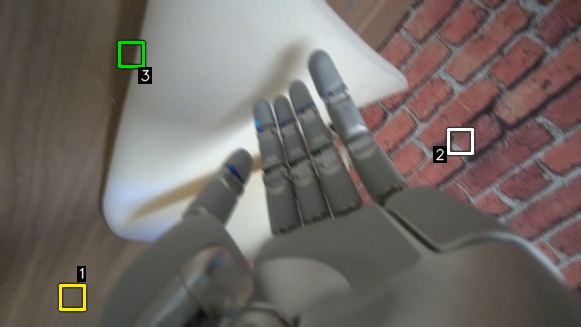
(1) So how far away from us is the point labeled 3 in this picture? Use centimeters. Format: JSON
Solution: {"result_cm": 15.4}
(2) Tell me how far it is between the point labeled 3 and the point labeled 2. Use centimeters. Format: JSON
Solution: {"result_cm": 63.8}
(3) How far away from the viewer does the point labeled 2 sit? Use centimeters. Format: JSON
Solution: {"result_cm": 49.1}
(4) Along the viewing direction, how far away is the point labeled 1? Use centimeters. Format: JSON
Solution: {"result_cm": 34.3}
